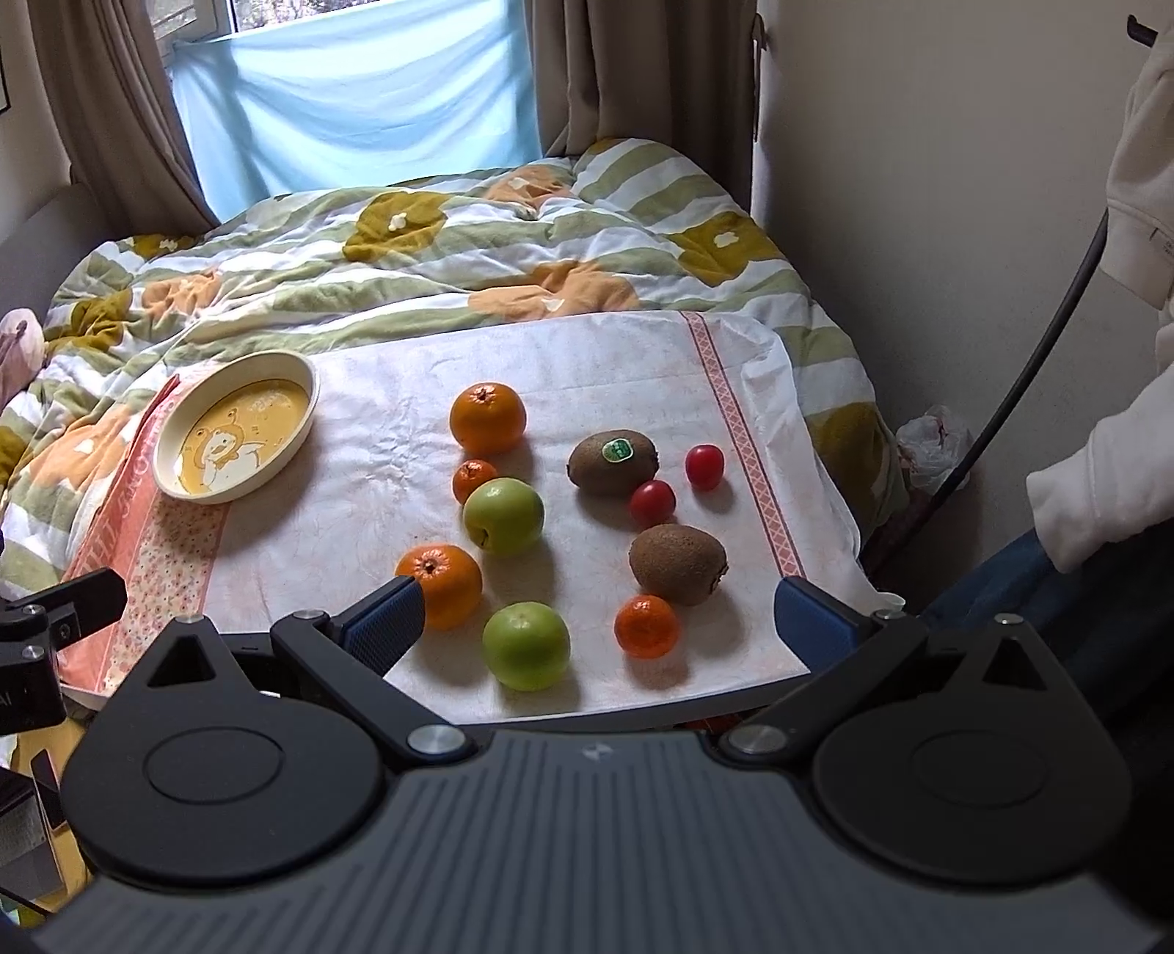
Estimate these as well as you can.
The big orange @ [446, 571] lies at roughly 326 millimetres from the camera.
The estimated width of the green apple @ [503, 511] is 54 millimetres.
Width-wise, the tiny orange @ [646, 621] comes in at 38 millimetres.
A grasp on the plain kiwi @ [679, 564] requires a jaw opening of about 61 millimetres.
